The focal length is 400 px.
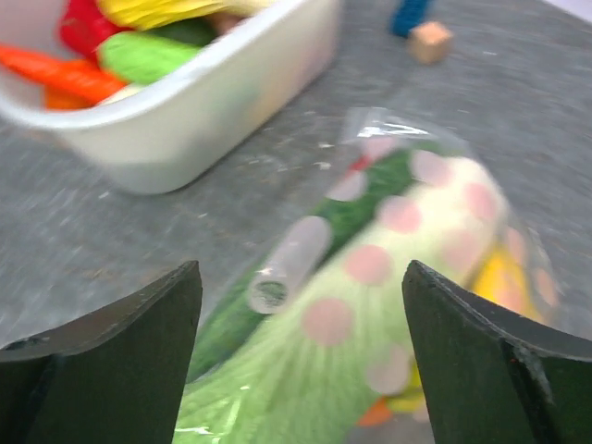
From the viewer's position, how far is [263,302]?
22.5 cm

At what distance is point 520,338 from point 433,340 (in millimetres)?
38

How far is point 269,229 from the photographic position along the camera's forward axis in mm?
375

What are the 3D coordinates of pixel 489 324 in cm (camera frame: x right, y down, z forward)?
(4.2, 2.2, 8.6)

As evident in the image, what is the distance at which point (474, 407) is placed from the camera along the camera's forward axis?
8.6cm

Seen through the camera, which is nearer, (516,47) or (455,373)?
(455,373)

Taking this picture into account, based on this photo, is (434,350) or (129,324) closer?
(129,324)

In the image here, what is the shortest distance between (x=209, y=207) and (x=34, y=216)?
0.563ft

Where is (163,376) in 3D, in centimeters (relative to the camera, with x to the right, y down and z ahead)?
(-3.6, 4.2, 10.8)

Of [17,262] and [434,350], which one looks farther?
[17,262]

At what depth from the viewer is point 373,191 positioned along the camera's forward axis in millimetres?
247

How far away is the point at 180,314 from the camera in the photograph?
12.3 cm

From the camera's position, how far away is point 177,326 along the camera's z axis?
119 mm

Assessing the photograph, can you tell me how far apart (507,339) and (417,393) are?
0.151m

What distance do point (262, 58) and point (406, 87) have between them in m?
0.193

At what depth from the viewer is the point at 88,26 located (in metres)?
0.396

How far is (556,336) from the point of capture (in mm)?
80

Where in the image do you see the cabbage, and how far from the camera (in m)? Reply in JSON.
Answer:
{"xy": [351, 333], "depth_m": 0.205}
